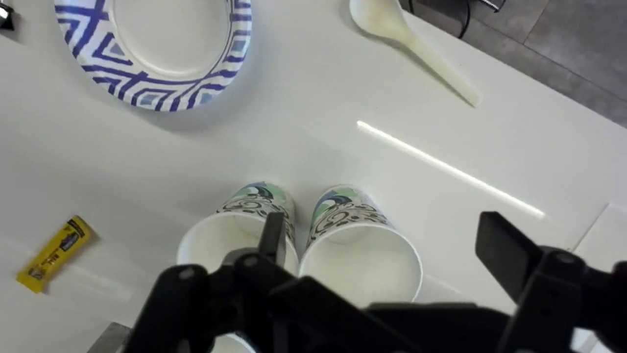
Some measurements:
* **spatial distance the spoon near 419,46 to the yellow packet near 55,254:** 41.0 cm.
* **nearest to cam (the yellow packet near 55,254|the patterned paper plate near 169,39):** The patterned paper plate.
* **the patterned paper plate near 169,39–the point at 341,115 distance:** 16.2 cm.
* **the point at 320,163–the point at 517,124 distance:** 18.3 cm.
